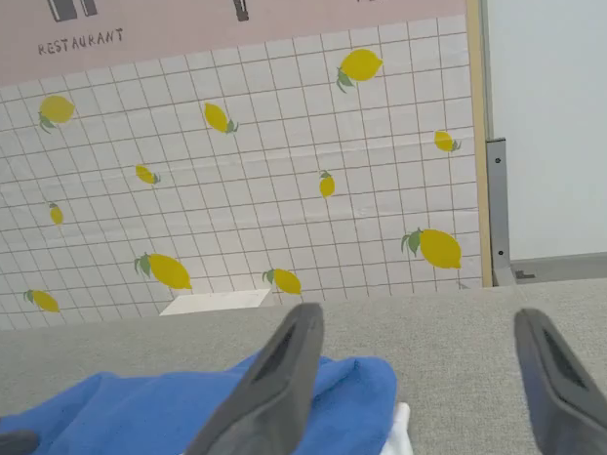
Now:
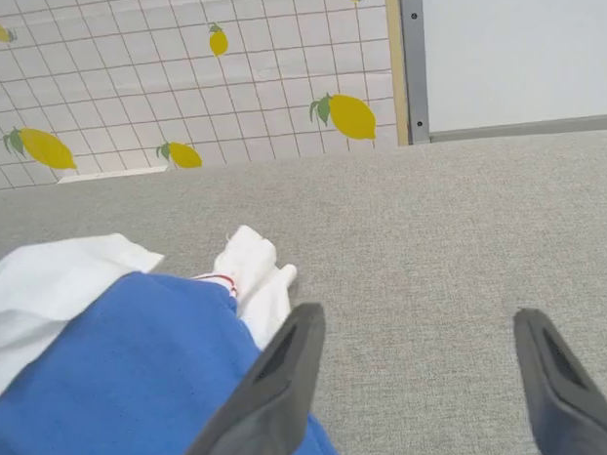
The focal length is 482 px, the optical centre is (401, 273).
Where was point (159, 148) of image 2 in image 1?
[265, 273]
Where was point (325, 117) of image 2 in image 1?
[415, 248]
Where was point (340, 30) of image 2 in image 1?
[433, 175]
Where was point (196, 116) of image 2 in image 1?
[300, 246]
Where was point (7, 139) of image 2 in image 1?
[137, 261]
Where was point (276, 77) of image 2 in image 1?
[374, 214]
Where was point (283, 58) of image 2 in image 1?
[381, 198]
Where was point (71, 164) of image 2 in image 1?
[188, 285]
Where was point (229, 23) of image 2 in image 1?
[338, 171]
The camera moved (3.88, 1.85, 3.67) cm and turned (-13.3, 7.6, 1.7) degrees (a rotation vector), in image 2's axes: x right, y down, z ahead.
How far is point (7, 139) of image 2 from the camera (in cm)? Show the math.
Match in image 1: (137, 261)
Lens distortion: too large to triangulate
Depth ≈ 89.3 cm
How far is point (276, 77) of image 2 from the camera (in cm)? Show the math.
Match in image 1: (374, 214)
Lens distortion: small
Corrected for the turn = (374, 214) rotated by (13.3, -7.6, -1.7) degrees = (302, 95)
Disparity in x = 302 - 276 = 26 px
Pixels from centre = 302 - 401 = -99 px
Depth = (focal length * move right - pixels from centre * move ahead) / disparity = (482 * 3.88 - (-99) * 3.67) / 26 = (1870.16 - (-363.33)) / 26 = 2233.49 / 26 = 85.9 cm
